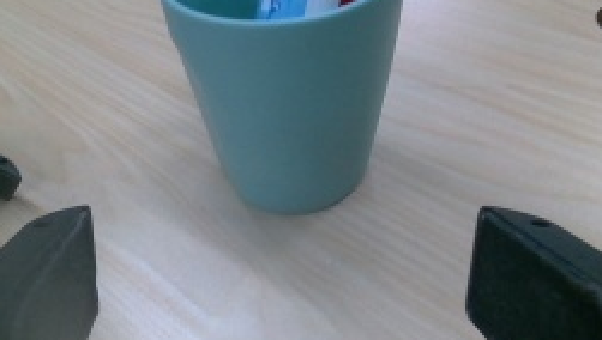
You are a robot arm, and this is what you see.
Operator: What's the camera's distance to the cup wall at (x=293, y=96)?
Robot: approximately 7 inches
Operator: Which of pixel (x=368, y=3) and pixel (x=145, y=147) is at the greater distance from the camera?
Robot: pixel (x=145, y=147)
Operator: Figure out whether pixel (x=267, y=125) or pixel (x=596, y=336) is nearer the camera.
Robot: pixel (x=596, y=336)
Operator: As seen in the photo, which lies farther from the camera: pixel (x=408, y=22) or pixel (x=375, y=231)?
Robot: pixel (x=408, y=22)
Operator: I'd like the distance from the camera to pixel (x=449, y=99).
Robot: approximately 11 inches
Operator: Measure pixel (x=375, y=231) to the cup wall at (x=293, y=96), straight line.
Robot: approximately 3 inches
